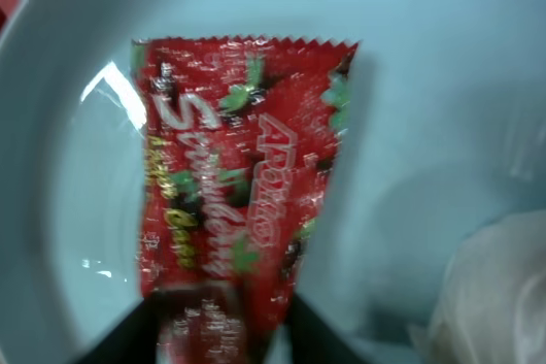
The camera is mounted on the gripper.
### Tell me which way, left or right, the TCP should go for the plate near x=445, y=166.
right

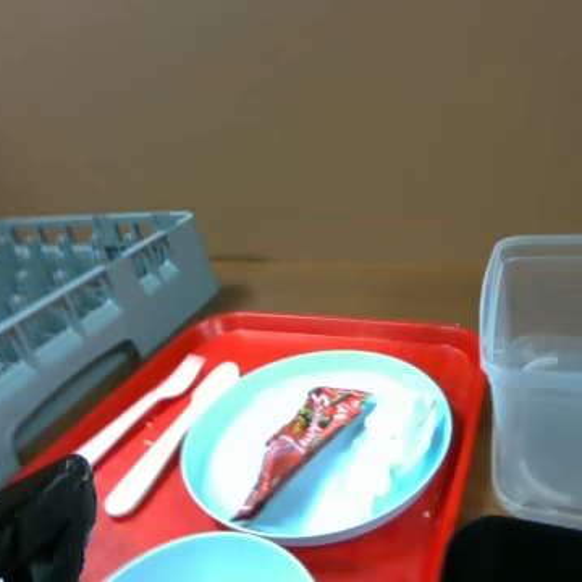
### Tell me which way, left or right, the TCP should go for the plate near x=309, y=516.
left

